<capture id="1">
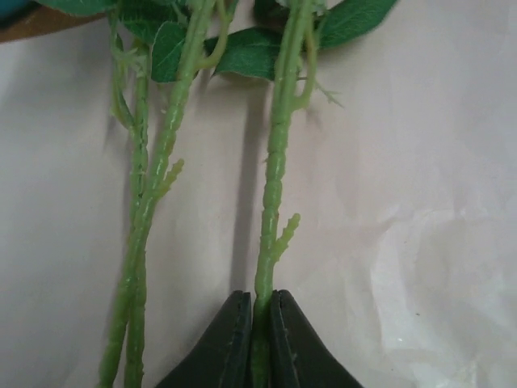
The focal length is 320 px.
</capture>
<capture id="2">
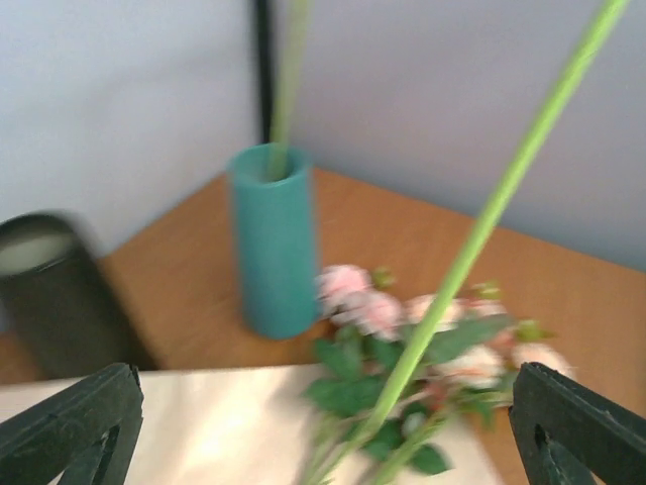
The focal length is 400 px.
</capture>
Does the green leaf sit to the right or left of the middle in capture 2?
Right.

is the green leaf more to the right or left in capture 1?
Left.

